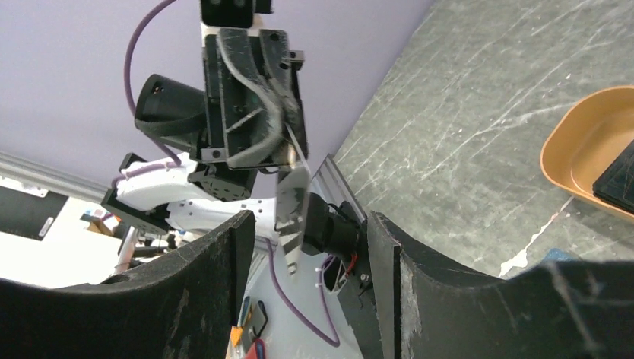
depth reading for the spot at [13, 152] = 67.9 centimeters
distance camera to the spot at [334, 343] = 52.1 centimeters
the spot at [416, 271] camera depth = 7.7 centimeters
